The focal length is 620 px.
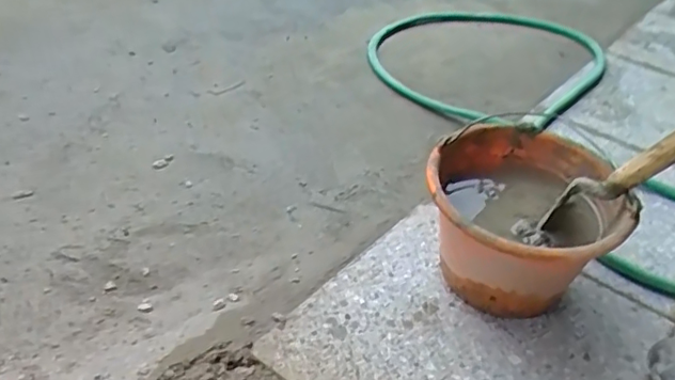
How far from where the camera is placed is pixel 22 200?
899 millimetres

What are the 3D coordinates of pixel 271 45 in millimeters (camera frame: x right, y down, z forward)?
(-149, -328, 1409)

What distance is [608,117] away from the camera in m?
1.207

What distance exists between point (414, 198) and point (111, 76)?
25.53 inches

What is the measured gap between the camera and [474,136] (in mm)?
823

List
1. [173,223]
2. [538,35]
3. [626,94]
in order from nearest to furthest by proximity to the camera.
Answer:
[173,223] < [626,94] < [538,35]

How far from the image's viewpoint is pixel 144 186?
3.094 ft

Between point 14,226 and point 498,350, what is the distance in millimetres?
661

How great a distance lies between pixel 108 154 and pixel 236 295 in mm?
404

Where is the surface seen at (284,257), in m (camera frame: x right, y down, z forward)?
(-0.071, 0.091, 0.831)

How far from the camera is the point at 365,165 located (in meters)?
1.014

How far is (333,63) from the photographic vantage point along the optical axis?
1327mm

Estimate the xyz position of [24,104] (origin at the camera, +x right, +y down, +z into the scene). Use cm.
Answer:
(-56.7, -15.6, 112.5)

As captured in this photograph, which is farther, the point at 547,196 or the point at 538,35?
the point at 538,35

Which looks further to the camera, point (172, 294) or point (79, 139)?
point (79, 139)

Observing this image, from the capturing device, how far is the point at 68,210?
89.1cm

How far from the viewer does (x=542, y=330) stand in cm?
76.7

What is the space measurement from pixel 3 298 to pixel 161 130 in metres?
0.418

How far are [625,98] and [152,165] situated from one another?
94.2 centimetres

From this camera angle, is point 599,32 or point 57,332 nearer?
point 57,332

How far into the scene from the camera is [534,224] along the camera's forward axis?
74.5 centimetres

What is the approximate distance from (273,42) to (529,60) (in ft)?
1.871

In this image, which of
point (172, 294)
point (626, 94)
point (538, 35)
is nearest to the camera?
point (172, 294)
